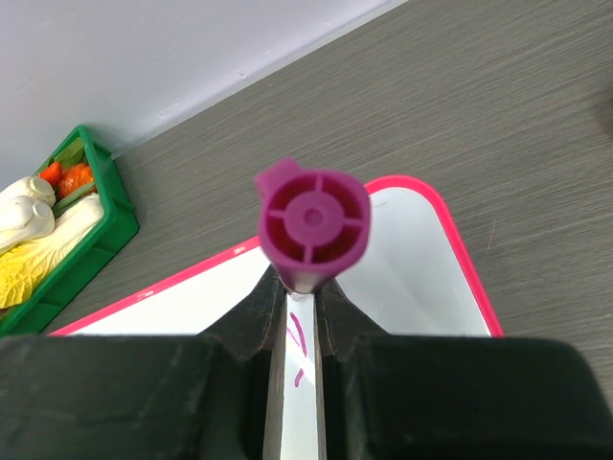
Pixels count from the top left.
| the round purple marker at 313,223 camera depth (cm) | 5.6 |
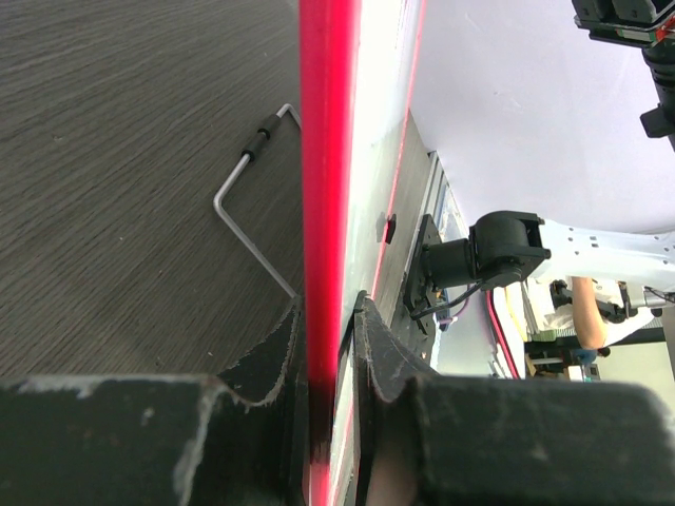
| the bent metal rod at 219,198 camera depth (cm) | 26.1 |
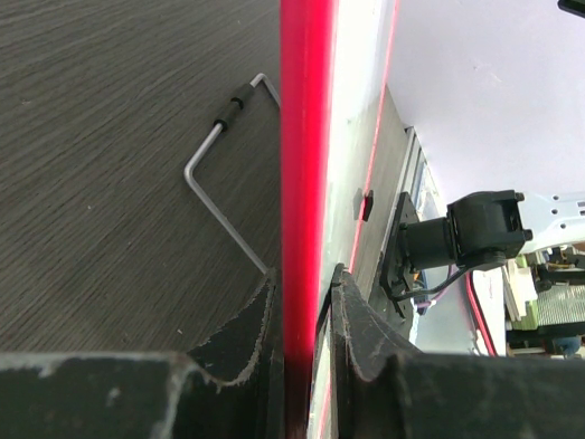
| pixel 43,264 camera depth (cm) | 18.3 |
